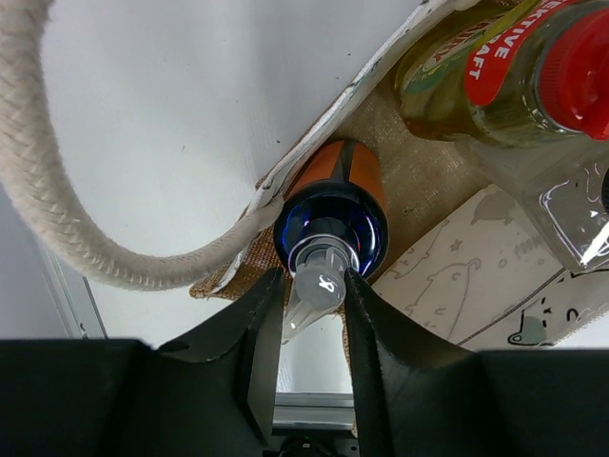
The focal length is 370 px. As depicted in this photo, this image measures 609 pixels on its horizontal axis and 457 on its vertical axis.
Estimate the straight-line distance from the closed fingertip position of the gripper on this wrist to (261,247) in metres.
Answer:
0.044

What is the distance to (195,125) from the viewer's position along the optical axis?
0.991 feet

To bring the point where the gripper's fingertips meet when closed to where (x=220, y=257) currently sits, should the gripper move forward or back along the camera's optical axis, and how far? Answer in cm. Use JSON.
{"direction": "back", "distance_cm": 2.5}

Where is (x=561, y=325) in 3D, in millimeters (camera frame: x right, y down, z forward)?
(111, 42, 161)

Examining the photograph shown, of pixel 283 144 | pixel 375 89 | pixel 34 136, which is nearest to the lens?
pixel 34 136

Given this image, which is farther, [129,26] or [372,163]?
[129,26]

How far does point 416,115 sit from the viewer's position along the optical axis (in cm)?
17.3

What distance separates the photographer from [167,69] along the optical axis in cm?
28.9

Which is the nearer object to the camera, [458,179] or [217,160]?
[458,179]

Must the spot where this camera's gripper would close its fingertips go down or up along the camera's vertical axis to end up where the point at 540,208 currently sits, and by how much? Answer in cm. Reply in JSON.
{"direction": "up", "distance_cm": 2.7}

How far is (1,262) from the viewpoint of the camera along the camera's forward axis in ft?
1.266

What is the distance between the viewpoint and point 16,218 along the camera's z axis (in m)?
0.396

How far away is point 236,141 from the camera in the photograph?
0.303 meters

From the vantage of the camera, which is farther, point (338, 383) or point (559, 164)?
point (338, 383)

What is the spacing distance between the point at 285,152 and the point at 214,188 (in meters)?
0.071

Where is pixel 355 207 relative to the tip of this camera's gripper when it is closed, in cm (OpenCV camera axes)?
(2.0, -2.9, 1.7)

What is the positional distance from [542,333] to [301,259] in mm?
116

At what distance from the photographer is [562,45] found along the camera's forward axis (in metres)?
0.093

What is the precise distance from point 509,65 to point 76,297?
45.0 centimetres

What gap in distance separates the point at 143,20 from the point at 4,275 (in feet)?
1.005

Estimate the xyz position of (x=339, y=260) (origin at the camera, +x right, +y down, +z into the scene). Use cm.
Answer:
(1.1, 1.2, 14.2)

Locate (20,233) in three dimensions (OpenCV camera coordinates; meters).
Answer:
(-0.316, 0.005, 0.402)

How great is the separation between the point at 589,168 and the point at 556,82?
0.048 meters

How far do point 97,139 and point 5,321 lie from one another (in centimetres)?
23.5

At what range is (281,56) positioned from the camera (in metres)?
0.274

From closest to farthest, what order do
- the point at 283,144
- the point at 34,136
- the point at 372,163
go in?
the point at 34,136 < the point at 372,163 < the point at 283,144

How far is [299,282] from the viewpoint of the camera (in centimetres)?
13.6
